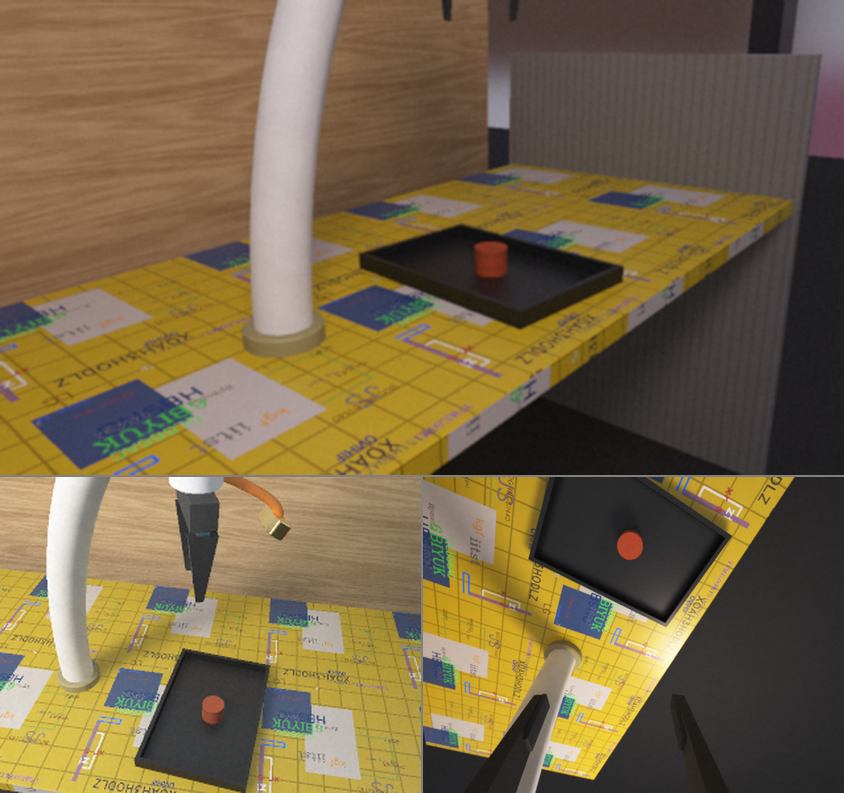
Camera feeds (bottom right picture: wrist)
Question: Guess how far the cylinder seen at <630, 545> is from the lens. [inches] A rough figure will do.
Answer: 14 inches.

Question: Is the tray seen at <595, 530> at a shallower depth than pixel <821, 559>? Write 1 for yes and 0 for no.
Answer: 1

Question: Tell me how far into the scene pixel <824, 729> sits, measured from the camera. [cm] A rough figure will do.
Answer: 164 centimetres.

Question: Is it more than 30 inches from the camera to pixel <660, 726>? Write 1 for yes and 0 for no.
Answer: 1

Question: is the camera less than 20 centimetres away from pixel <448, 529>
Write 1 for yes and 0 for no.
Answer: 0

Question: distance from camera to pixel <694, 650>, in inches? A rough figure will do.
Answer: 49 inches.

